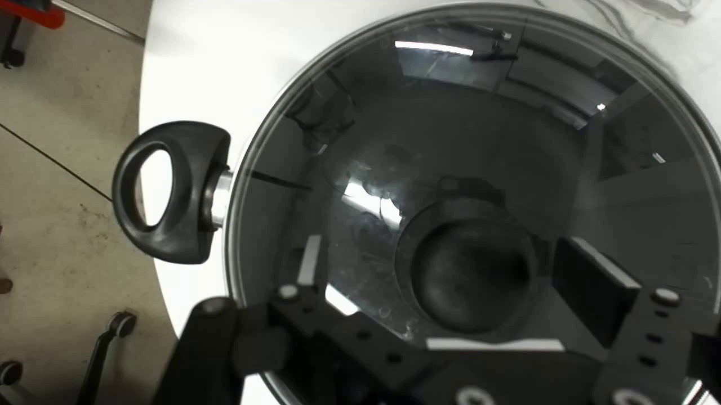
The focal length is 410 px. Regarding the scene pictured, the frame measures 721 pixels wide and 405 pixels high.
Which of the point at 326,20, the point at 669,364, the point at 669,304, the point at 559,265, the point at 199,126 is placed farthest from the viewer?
the point at 326,20

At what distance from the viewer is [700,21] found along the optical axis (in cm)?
26.7

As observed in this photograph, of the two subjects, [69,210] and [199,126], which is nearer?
[199,126]

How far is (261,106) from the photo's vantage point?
325 millimetres

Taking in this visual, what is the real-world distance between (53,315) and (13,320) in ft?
0.436

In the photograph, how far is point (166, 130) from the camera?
231mm

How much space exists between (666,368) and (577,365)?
0.016 meters

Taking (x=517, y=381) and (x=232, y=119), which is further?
(x=232, y=119)

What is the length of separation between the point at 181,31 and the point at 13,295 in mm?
1263

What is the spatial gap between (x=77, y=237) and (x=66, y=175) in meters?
0.173

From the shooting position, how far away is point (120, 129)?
111.0 cm

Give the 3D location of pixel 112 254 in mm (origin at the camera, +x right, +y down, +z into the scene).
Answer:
(-680, 137, 1124)

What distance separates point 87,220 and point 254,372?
1.250 m

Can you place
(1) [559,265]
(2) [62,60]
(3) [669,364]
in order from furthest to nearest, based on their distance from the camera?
(2) [62,60] > (1) [559,265] > (3) [669,364]

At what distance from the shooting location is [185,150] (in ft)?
0.760

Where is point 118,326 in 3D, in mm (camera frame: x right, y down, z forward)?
(-639, 320, 1078)

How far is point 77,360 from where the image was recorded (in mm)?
1156

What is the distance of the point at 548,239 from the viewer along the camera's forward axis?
273 mm

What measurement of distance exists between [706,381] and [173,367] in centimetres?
13.9

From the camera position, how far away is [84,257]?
1137 millimetres

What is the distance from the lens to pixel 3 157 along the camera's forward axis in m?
1.163

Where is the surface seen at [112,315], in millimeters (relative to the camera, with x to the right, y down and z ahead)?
(-682, 304, 1128)

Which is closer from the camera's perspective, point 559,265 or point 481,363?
point 481,363
